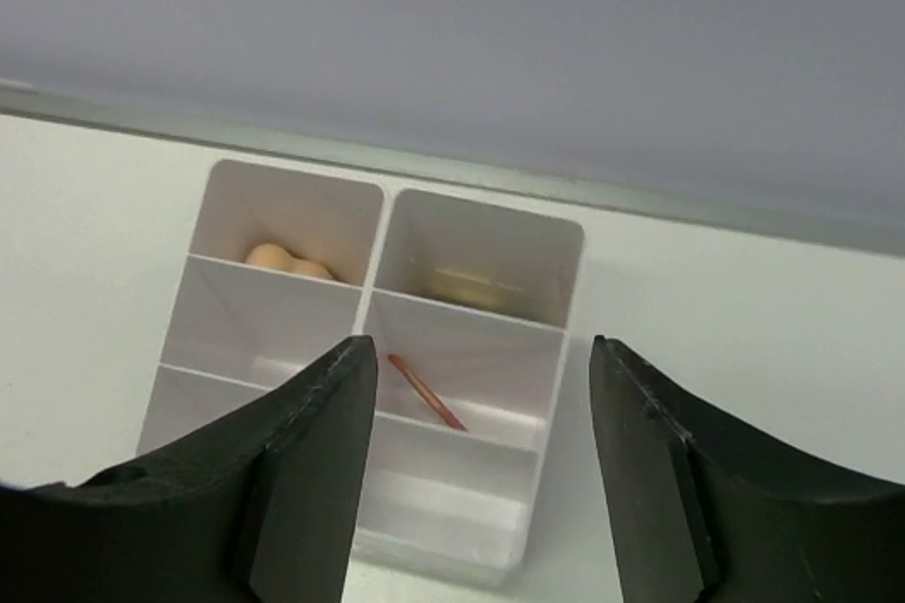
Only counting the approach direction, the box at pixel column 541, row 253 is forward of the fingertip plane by 15.3 cm.
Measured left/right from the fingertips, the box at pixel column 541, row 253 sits 3.1 cm to the right.
